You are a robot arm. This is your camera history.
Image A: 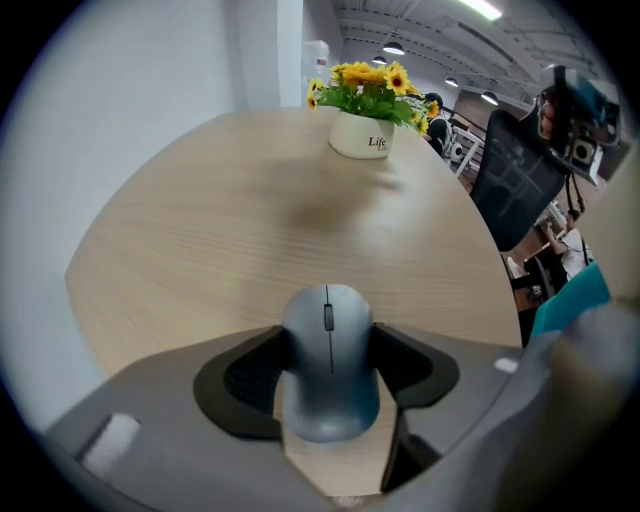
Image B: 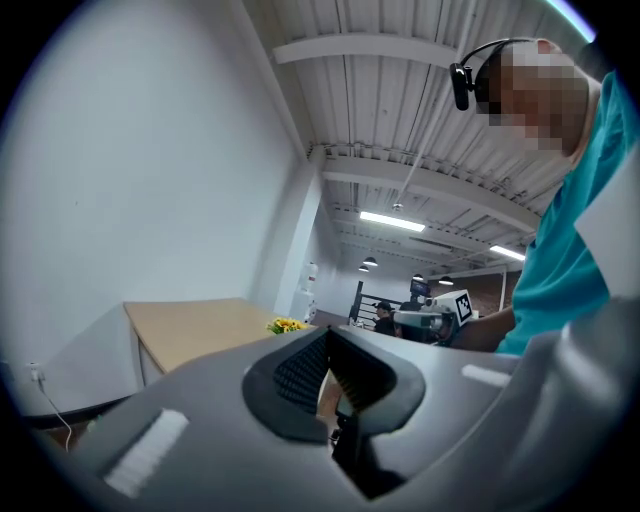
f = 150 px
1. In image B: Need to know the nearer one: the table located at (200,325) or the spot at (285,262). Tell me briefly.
The table located at (200,325) is closer to the camera.
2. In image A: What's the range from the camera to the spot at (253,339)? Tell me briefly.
That's 6.1 centimetres.
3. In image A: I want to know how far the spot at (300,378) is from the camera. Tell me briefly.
Roughly 6.9 centimetres from the viewpoint.
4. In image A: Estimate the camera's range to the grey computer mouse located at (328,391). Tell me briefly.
It's roughly 6.4 centimetres from the lens.
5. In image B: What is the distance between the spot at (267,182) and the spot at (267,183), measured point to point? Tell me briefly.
About 1.0 centimetres.
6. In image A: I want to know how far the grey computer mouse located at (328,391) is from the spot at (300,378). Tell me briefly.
Best guess: 1.7 centimetres.
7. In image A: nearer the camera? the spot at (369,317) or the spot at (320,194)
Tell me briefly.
Closer: the spot at (369,317)
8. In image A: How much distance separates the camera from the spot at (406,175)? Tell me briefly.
Roughly 24.9 centimetres.
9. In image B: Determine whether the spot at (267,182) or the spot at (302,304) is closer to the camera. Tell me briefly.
The spot at (267,182) is closest.
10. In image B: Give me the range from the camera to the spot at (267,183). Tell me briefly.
The camera is 136.8 centimetres from the spot at (267,183).
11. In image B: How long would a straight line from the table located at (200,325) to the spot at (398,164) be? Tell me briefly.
Estimated: 267.2 centimetres.
